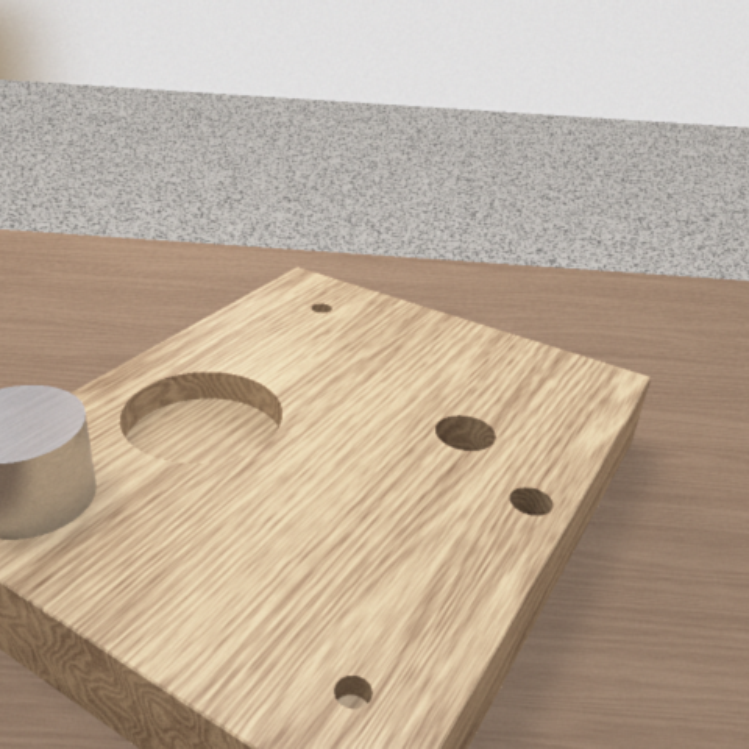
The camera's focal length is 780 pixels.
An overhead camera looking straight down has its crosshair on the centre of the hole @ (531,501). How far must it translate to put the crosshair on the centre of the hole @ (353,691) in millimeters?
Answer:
87
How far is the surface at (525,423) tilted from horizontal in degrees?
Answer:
0
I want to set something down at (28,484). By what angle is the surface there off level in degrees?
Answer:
90
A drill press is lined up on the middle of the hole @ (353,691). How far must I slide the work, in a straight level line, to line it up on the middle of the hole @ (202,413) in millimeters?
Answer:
118
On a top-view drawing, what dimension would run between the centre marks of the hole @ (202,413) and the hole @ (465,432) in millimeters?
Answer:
90
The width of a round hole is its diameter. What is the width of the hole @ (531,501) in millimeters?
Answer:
13
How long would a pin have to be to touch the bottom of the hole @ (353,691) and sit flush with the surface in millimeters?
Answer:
7
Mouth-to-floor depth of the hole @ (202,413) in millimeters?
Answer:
12
